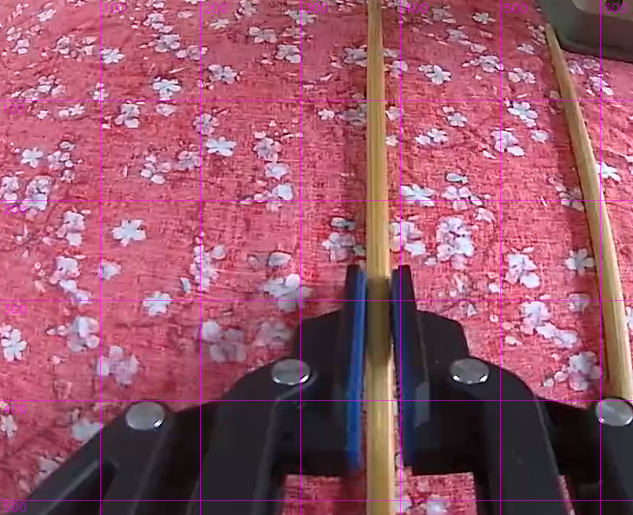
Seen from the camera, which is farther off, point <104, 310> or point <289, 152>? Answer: Point <289, 152>
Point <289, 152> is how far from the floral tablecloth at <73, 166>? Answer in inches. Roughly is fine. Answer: 3 inches
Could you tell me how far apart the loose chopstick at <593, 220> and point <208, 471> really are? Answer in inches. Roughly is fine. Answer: 6 inches
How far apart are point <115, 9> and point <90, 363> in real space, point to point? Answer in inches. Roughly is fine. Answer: 7 inches
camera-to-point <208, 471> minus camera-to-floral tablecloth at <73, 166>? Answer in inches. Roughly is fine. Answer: -4 inches
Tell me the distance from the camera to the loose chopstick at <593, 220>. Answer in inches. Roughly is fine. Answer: 6 inches
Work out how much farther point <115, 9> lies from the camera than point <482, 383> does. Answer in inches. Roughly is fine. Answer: 5 inches
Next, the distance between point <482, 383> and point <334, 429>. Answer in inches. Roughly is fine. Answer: 1 inch
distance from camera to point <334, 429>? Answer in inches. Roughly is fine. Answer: 3 inches
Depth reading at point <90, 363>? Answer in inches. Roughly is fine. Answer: 5 inches
